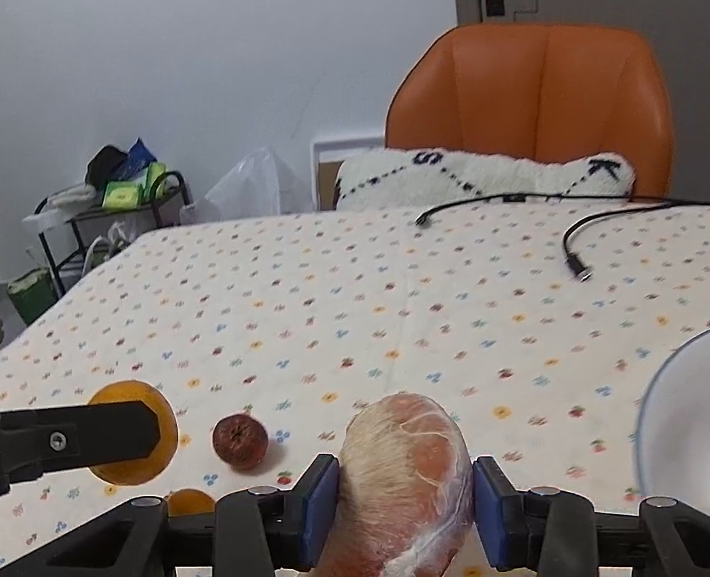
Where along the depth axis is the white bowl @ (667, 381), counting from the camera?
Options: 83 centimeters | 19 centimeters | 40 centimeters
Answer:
19 centimeters
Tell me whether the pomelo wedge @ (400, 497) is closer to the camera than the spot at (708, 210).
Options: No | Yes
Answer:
Yes
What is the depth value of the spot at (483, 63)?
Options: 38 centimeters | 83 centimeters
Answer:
83 centimeters
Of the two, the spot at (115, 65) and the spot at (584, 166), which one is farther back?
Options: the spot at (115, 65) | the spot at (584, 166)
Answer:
the spot at (115, 65)
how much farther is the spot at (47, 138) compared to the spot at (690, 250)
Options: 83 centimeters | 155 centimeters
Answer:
155 centimeters
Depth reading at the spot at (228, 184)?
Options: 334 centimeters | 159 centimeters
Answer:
159 centimeters
